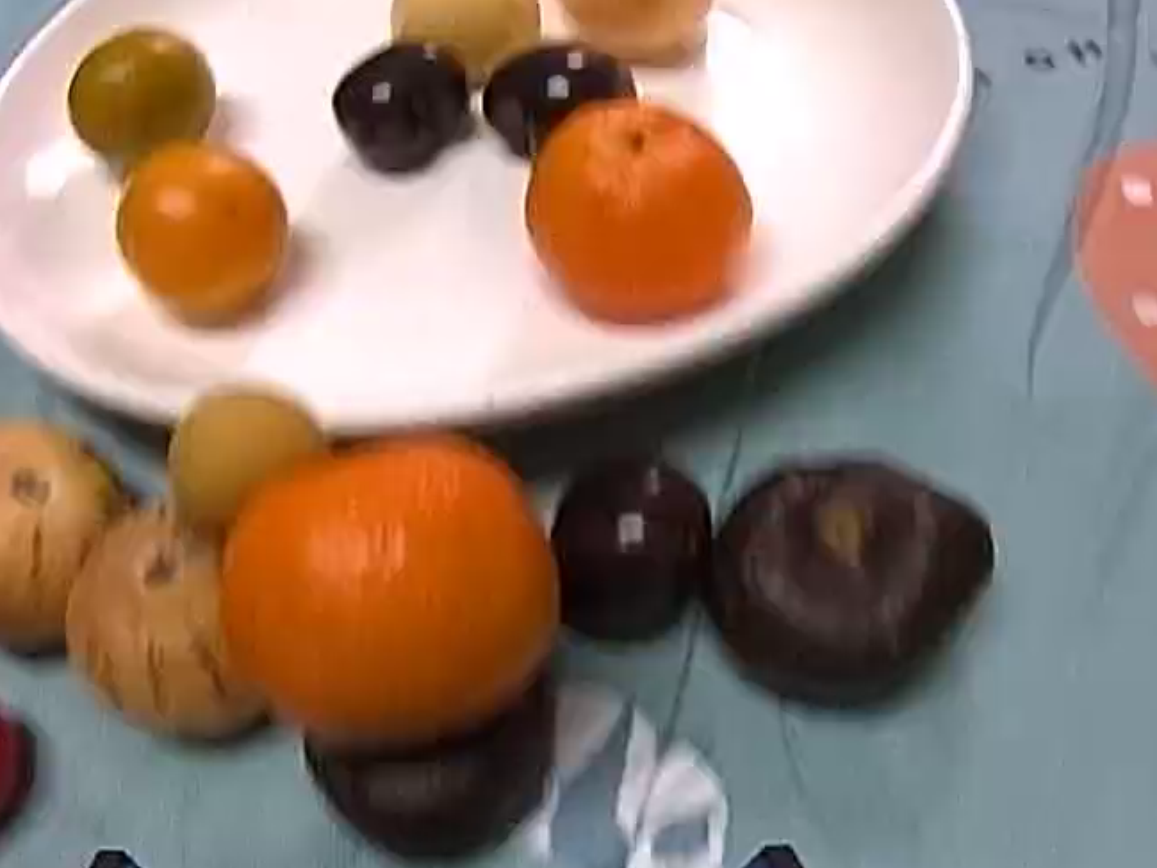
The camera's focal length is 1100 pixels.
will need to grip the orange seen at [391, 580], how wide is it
Roughly 4.5 cm.

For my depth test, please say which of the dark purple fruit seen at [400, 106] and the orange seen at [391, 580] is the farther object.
That would be the dark purple fruit.

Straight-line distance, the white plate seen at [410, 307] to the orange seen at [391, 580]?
Just about 11.2 cm.

